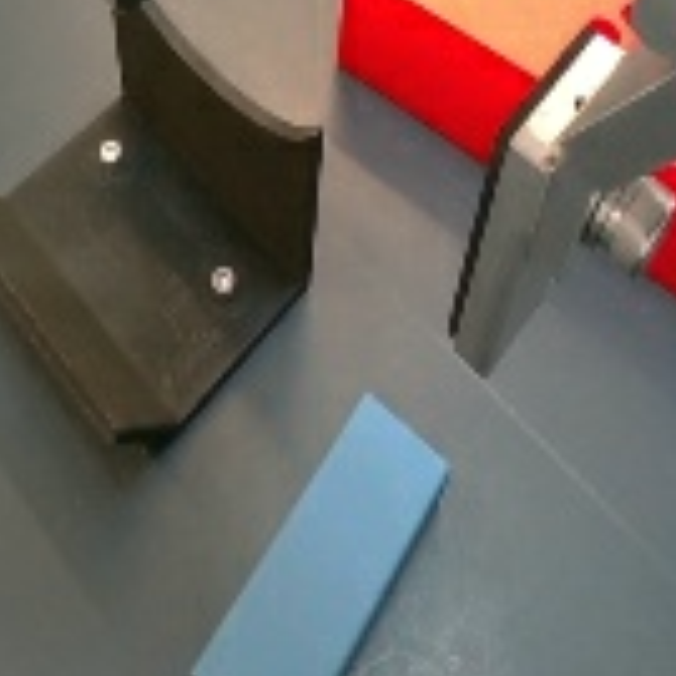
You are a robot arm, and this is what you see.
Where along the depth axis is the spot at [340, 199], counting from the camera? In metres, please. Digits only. 0.364
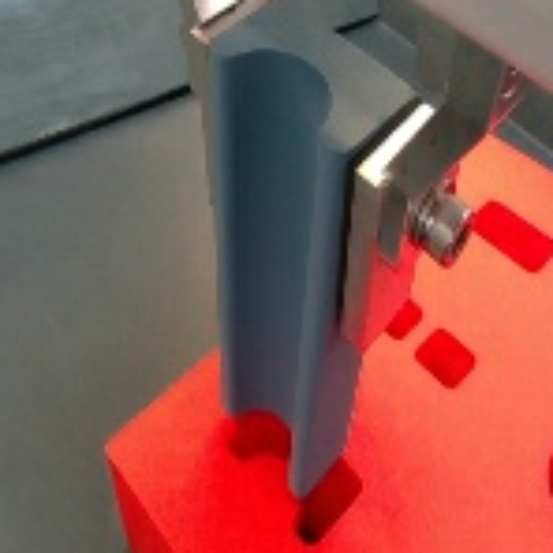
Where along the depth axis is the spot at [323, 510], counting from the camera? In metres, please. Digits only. 0.205
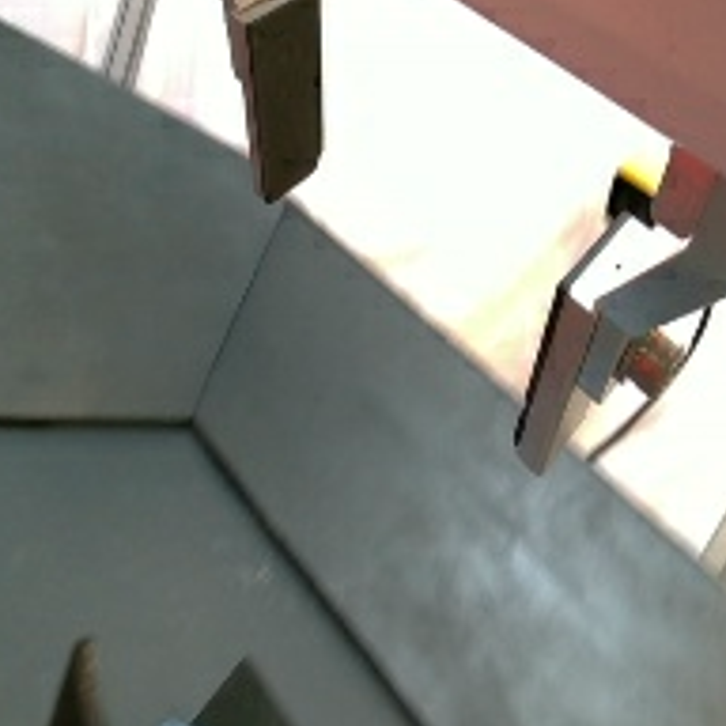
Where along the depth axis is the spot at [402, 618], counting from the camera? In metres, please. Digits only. 0.398
